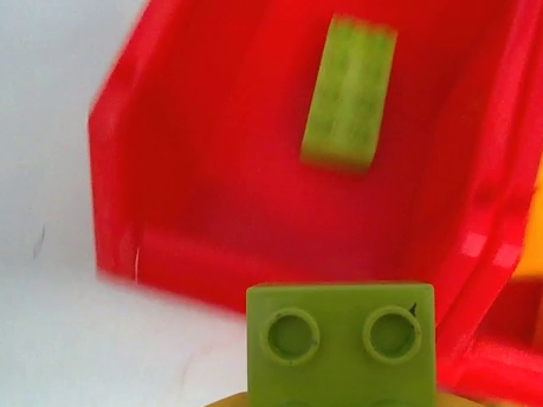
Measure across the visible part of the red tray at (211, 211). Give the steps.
Real span ≈ 12.9 cm
Edge pixels: (91, 140), (515, 140)
Span in the image = 515 − 91 = 424 px
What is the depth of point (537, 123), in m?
0.148
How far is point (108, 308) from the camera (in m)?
0.194
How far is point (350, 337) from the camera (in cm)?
7.5
